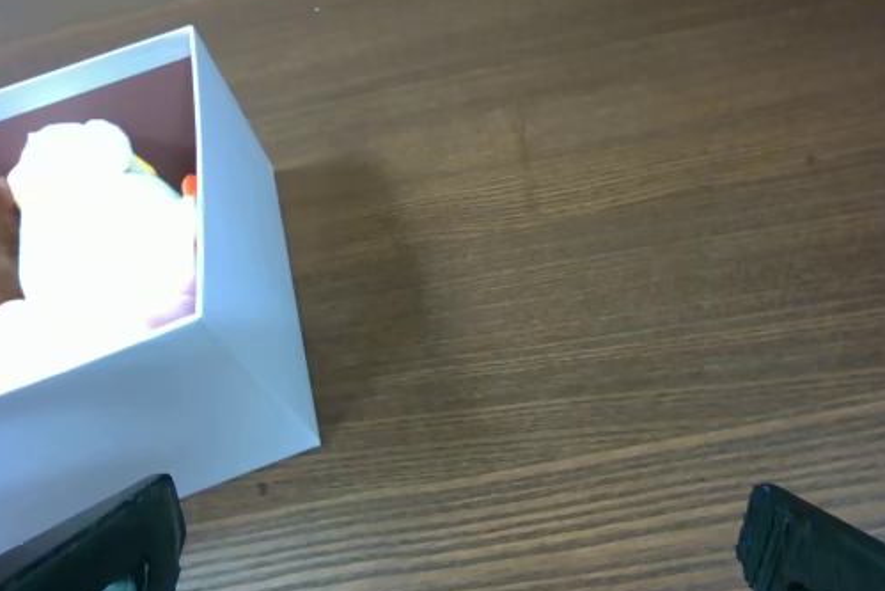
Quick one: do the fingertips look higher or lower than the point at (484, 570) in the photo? higher
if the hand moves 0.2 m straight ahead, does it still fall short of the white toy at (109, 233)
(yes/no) no
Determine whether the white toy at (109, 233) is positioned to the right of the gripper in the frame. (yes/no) no
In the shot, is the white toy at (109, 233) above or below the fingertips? above
